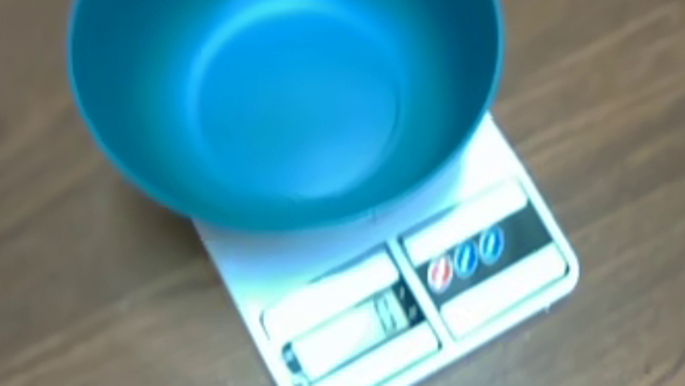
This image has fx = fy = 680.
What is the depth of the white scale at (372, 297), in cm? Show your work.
Real size: about 15.2 cm
Edges: (253, 335), (534, 187)
Apparent size = sqrt((534 - 253)^2 + (335 - 187)^2) = 318 px
Depth = focal length * real size / apparent size = 680 * 15.2 / 318 = 32.5 cm
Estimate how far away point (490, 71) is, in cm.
26.2
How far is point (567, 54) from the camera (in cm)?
38.1
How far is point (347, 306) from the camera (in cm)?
31.2
